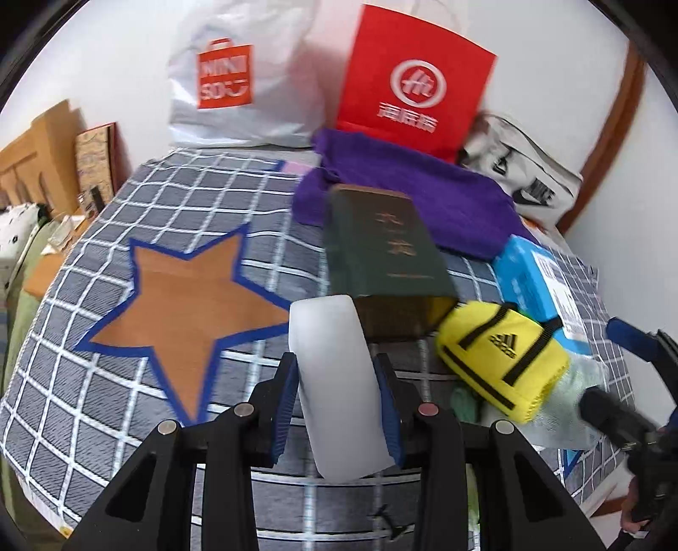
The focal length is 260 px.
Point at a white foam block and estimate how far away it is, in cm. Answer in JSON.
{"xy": [340, 396], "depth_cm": 9.8}
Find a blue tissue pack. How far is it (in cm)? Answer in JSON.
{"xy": [530, 278], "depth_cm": 21.6}
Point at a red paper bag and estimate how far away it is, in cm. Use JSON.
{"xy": [415, 77], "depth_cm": 28.1}
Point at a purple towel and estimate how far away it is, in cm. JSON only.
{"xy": [465, 209], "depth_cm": 35.7}
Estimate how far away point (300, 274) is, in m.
0.214
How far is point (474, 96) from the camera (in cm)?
28.7
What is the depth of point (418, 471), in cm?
14.1
